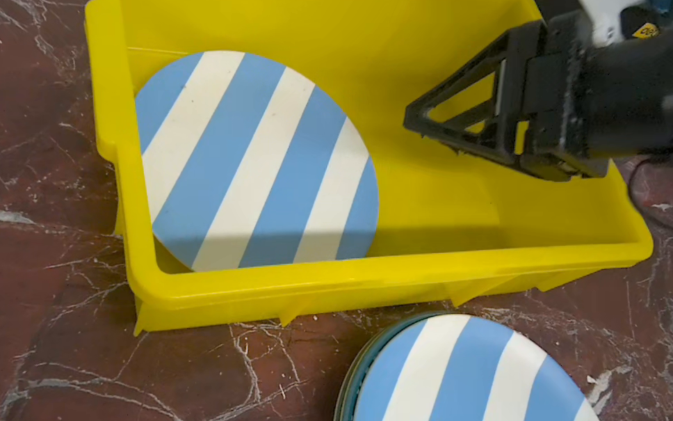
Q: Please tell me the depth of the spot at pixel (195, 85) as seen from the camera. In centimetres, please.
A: 36.3
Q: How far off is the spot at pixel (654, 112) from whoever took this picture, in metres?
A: 0.279
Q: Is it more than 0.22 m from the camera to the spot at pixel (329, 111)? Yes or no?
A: Yes
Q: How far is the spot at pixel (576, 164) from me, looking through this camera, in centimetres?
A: 30.9
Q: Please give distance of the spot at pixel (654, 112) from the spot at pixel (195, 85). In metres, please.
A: 0.278
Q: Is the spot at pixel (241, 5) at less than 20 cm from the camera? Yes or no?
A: No
